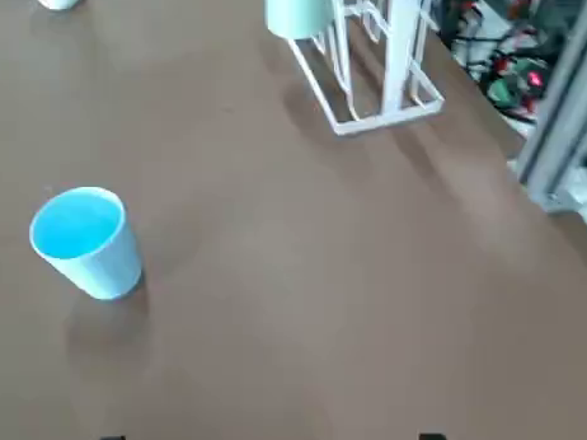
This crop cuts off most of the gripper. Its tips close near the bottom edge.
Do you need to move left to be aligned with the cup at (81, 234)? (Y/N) Y.
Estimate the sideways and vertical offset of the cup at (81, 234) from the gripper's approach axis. 19.6 cm left and 4.8 cm up.
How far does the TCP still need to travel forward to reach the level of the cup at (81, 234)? 29.8 cm.
